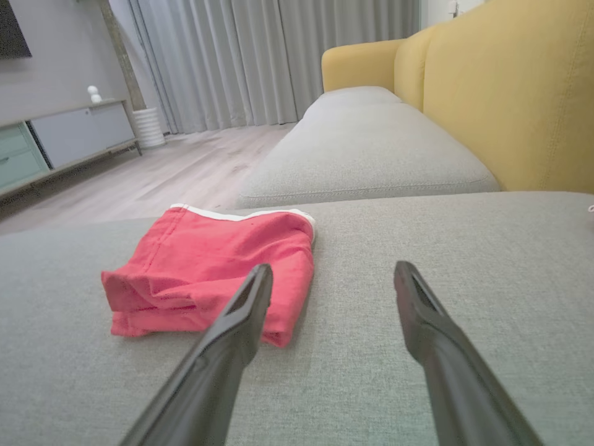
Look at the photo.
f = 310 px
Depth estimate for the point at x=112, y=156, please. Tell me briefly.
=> From the viewpoint of this photo, the point at x=112, y=156 is 3.217 meters away.
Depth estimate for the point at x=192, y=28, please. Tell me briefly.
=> From the viewpoint of this photo, the point at x=192, y=28 is 3.449 meters away.
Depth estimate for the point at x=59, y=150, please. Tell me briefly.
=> From the viewpoint of this photo, the point at x=59, y=150 is 2.231 meters away.
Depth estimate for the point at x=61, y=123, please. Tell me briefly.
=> From the viewpoint of this photo, the point at x=61, y=123 is 2.255 meters away.
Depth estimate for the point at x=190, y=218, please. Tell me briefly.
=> From the viewpoint of this photo, the point at x=190, y=218 is 0.319 meters away.
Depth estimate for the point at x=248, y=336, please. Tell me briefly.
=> From the viewpoint of this photo, the point at x=248, y=336 is 0.084 meters away.
